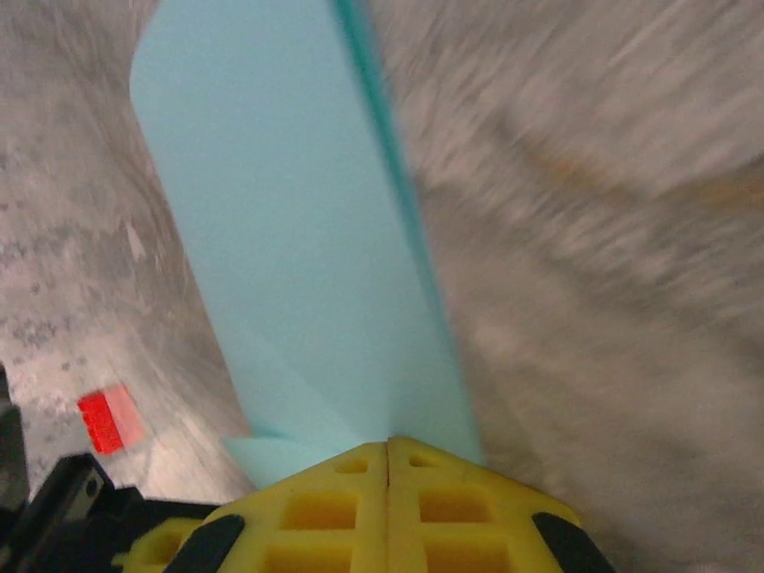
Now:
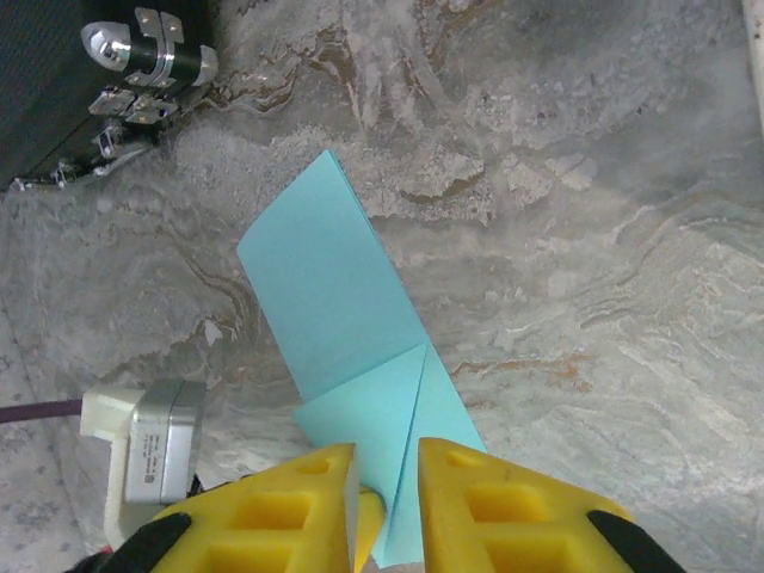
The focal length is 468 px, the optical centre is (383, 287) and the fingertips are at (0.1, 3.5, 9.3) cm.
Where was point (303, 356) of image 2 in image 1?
[244, 356]
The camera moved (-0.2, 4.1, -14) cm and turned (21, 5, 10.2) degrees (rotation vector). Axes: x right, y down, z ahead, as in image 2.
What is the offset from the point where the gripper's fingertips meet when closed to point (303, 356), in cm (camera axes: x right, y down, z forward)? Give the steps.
Same point in image 1: (244, 356)
Lens distortion: small
Without the rotation = (244, 356) rotated by (-21, -5, -10.2) degrees = (208, 590)
Parallax in y = 590 - 356 = 234 px
Pixels from centre = 590 - 287 = 303 px
Depth = (focal length · move down - pixels from centre · move ahead) / parallax = (468 · 4.1 - 303 · (-14)) / 234 = (1918.8 - (-4242)) / 234 = 6160.8 / 234 = 26.3 cm
Right of the camera = (x - centre x) · depth / focal length = (303 - 383) · 26.3 / 468 = -4.5 cm
Down from the camera = (y - centre y) · depth / focal length = (356 - 287) · 26.3 / 468 = 3.9 cm
Offset = (right, down, depth) - fingertips = (-4.5, 3.9, 26.3) - (0.1, 3.5, 9.3) = (-4.6, 0.4, 17.0) cm
Between the fingers? no
